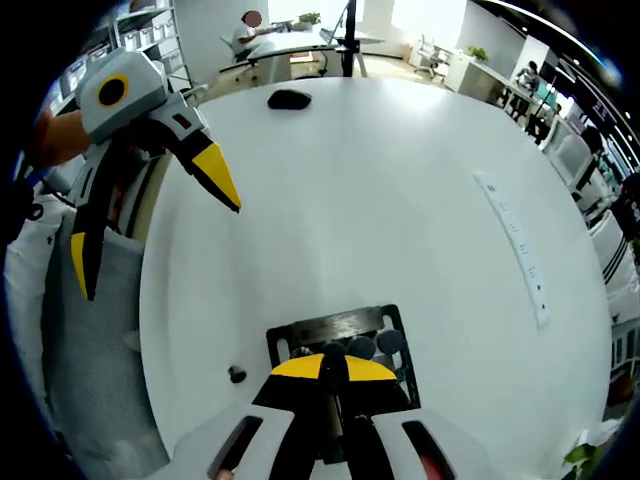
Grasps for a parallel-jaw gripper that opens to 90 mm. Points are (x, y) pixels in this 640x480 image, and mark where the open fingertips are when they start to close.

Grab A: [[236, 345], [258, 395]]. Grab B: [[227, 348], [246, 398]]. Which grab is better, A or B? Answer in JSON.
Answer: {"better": "B", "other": "slips"}

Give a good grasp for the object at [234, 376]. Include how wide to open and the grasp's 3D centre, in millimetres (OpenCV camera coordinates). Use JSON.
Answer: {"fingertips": [[226, 373], [252, 373]], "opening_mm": 31, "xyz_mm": [-93, 120, 178]}

